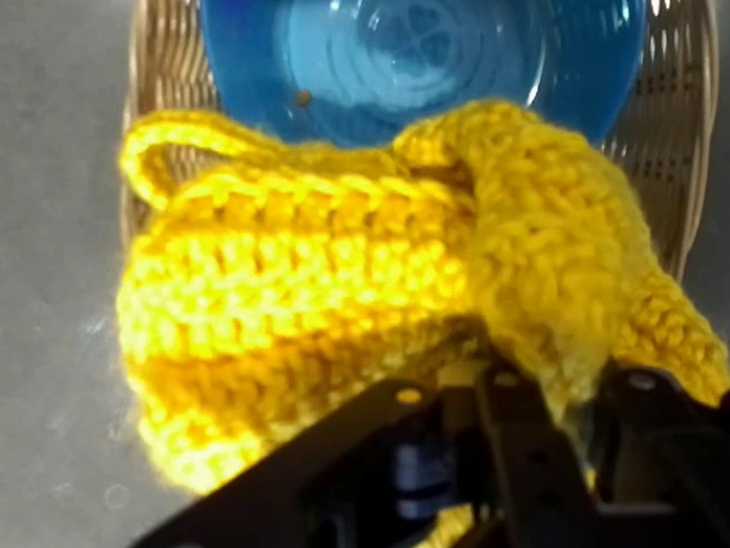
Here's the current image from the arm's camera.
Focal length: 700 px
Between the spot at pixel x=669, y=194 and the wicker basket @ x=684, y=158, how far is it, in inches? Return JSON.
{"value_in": 0.5}
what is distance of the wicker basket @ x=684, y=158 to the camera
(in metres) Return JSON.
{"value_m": 0.239}
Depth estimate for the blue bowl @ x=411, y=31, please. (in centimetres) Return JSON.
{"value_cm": 23.5}
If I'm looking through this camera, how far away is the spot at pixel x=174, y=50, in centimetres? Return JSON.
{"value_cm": 23.2}
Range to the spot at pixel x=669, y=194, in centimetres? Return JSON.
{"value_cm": 24.0}
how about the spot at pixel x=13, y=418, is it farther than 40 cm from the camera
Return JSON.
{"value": false}
